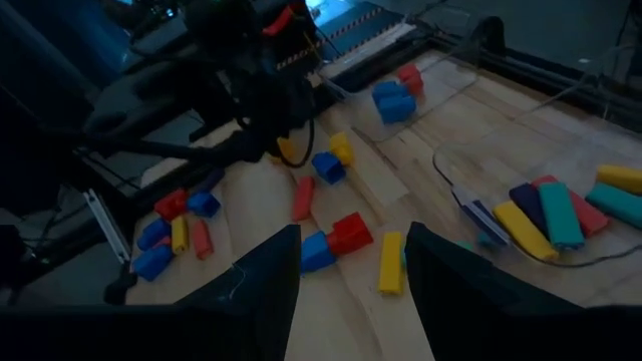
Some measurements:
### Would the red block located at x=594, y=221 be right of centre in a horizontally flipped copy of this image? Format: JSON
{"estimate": "no"}

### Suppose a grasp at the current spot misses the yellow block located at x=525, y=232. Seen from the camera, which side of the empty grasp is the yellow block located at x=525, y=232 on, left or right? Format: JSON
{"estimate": "right"}

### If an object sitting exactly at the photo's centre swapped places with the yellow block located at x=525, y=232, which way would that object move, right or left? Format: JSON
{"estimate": "right"}

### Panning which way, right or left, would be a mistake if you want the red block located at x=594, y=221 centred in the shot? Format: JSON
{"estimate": "left"}

